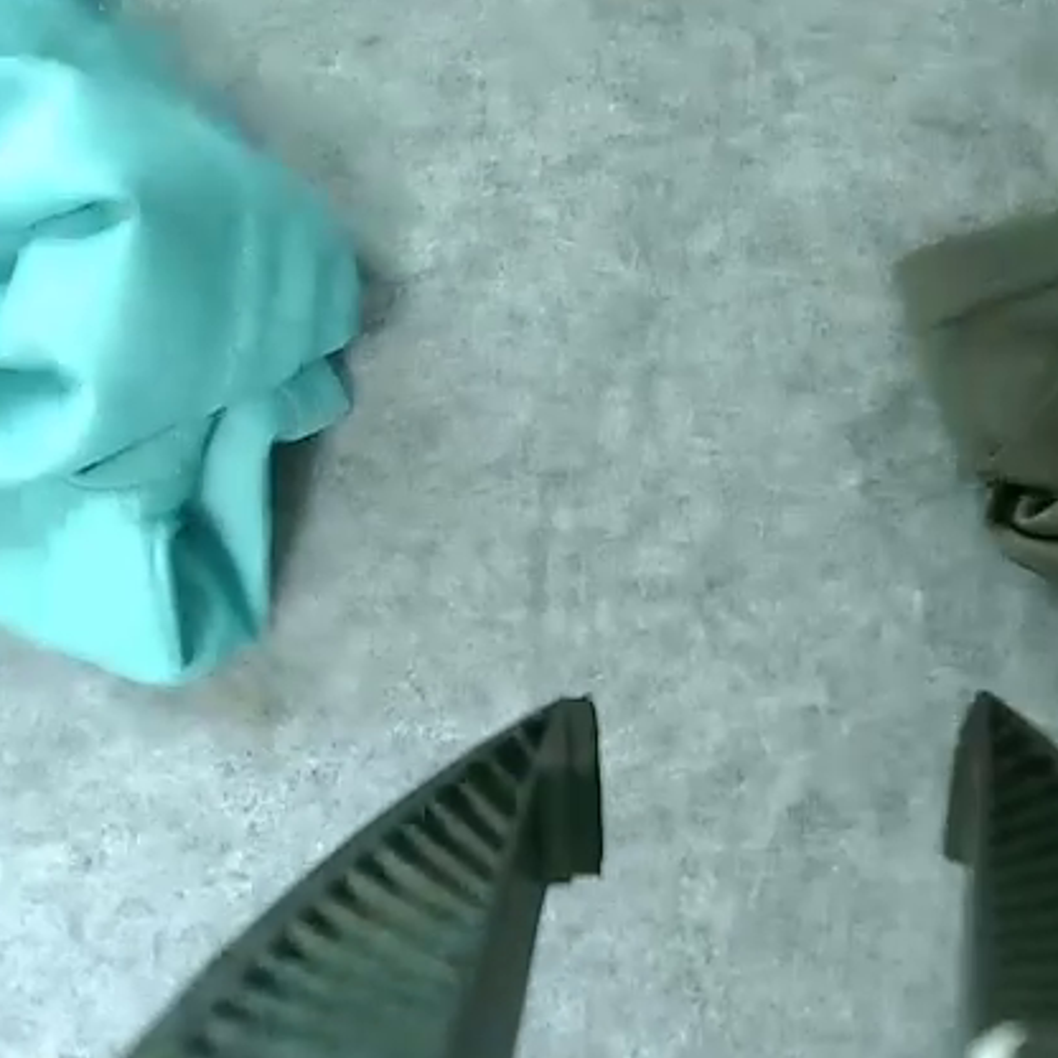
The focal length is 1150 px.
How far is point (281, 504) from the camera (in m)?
0.28
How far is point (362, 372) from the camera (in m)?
0.28
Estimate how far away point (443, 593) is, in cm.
27.5
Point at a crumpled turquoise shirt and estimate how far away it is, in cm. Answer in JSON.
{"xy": [72, 311], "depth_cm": 22.4}
